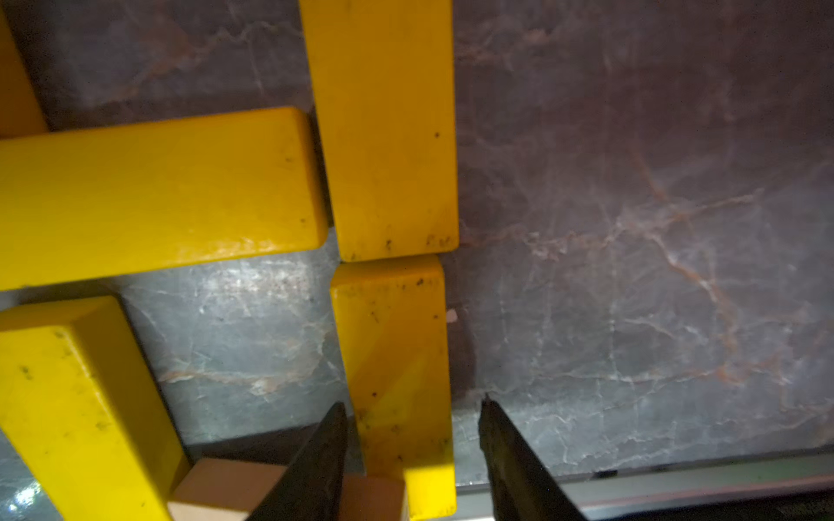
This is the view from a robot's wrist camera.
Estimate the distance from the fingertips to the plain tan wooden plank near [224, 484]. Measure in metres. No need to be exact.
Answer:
Around 0.07 metres to the plain tan wooden plank near [224, 484].
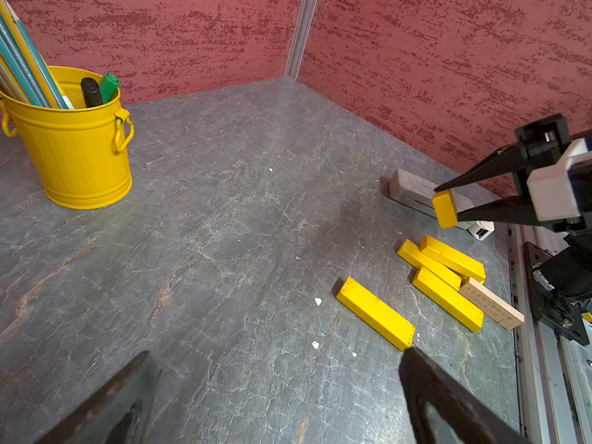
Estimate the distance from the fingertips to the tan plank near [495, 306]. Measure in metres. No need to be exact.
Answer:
Around 0.41 metres to the tan plank near [495, 306].
